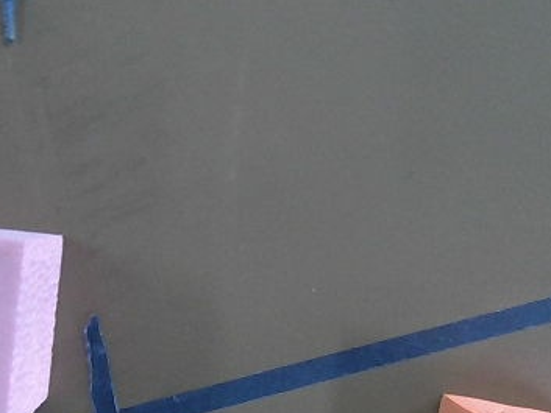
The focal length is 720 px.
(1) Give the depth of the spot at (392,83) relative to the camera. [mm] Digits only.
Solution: 284
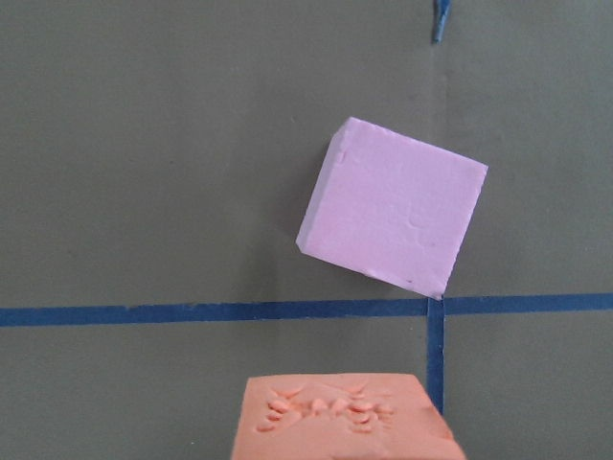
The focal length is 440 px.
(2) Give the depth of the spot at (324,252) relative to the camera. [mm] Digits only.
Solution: 182
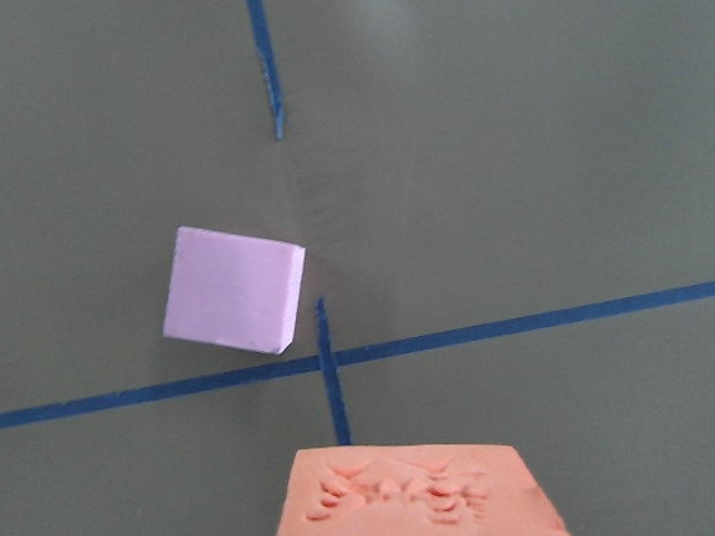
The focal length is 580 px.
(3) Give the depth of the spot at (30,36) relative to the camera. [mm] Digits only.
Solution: 367
